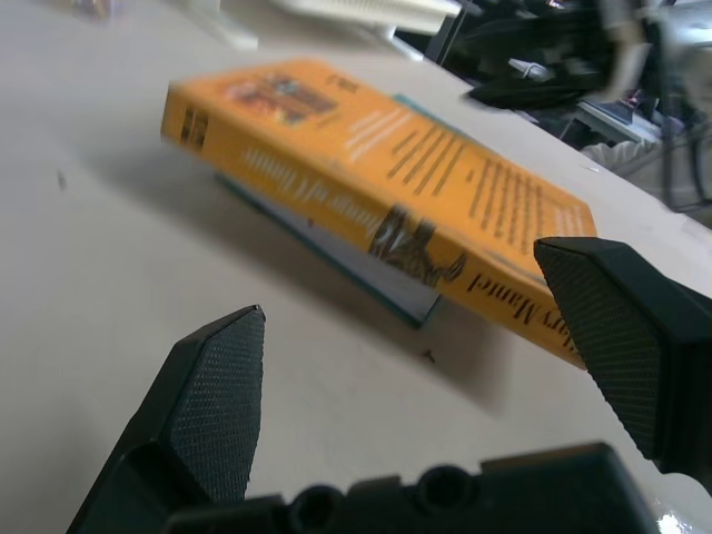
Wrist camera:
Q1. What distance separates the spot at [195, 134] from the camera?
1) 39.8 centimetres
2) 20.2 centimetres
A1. 2

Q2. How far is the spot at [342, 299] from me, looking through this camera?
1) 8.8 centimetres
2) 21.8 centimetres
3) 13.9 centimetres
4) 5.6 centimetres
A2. 2

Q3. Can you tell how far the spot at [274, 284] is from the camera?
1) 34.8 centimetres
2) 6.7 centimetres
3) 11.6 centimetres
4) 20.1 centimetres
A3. 4

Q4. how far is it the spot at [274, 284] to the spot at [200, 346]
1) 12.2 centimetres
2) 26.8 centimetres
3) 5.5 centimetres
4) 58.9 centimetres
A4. 1

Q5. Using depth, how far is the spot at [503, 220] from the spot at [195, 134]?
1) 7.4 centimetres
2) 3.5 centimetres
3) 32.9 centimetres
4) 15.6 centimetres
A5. 4

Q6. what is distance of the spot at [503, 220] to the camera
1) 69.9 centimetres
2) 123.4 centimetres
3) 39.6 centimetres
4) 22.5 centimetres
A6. 4

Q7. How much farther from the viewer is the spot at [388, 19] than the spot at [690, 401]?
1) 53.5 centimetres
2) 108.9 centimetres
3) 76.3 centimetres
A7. 1

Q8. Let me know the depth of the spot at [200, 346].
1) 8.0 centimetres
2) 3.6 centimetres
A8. 1

